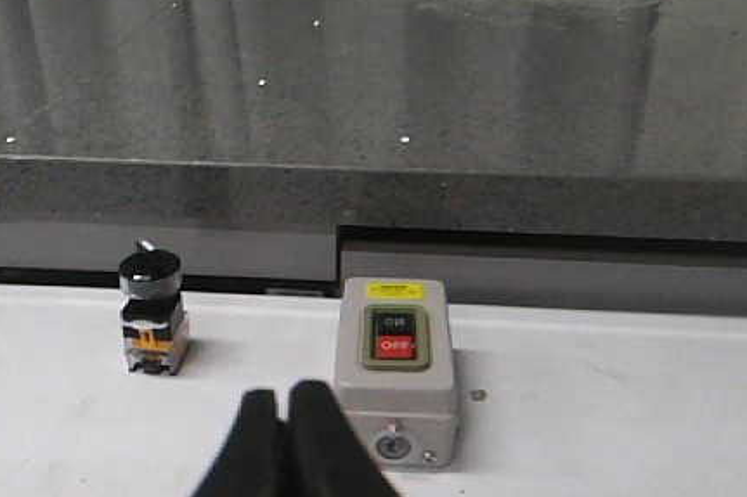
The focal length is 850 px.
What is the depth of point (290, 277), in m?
0.568
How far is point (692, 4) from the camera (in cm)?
84.8
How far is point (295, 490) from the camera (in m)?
0.087
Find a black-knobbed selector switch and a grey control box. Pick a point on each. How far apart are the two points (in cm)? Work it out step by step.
Black-knobbed selector switch: pixel (155, 312), depth ≈ 47.1 cm
Grey control box: pixel (397, 390), depth ≈ 39.6 cm
Gap in the image plane ≈ 12.7 cm
Depth gap = 47.1 − 39.6 = 7.5 cm
Total distance = √(gap in the image plane² + depth gap²) = √(12.7² + 7.5²) = 14.7 cm
